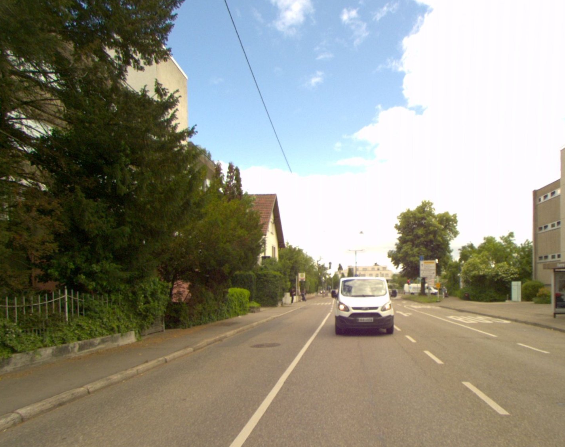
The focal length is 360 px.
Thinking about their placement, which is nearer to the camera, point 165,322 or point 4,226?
point 4,226

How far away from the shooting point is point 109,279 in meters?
9.89

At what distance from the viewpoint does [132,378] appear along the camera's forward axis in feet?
23.4

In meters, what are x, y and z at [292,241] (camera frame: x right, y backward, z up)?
(1.79, -51.33, -2.73)

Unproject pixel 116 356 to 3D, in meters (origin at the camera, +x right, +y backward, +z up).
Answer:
(-3.98, -9.28, -3.31)

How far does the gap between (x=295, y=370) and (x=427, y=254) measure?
47315 millimetres

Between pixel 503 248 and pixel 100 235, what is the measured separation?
42.2 metres

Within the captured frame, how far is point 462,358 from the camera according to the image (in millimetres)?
6894

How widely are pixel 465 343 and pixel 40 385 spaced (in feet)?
30.6

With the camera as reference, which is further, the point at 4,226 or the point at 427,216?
the point at 427,216

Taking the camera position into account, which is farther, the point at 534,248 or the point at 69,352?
the point at 534,248

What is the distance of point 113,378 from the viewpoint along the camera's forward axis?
7.12 metres

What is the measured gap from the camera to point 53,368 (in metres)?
7.96

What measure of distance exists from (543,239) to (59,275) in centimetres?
4188

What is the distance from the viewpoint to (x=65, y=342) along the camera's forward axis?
844 cm

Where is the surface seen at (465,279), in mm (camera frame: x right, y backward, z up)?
(21326, -38673, -6286)

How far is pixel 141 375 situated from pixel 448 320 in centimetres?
1311

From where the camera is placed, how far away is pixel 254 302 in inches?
1003

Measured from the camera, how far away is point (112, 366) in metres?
8.15

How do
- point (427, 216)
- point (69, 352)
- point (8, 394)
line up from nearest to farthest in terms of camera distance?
point (8, 394)
point (69, 352)
point (427, 216)

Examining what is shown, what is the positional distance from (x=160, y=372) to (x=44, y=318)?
8.48 feet

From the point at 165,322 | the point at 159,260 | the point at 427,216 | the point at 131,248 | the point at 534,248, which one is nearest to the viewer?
the point at 131,248

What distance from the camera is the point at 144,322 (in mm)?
11354
